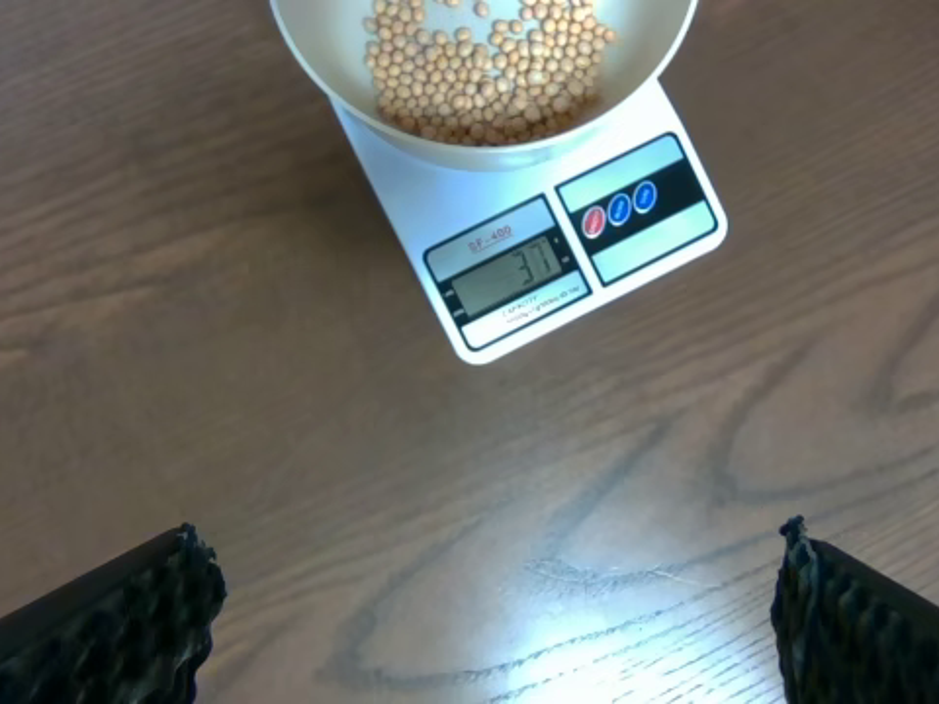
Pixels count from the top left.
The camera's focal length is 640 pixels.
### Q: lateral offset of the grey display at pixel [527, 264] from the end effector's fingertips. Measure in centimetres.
1.1 centimetres to the right, approximately.

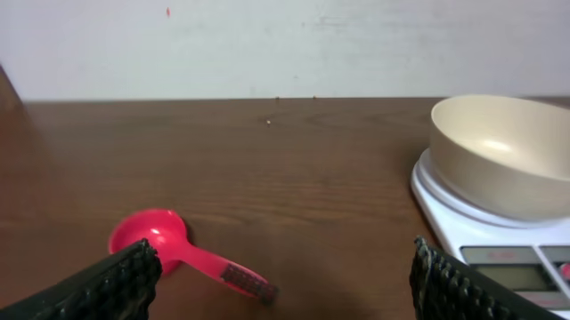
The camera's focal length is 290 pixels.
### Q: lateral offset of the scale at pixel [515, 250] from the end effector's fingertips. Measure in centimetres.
20.5 centimetres to the right, approximately.

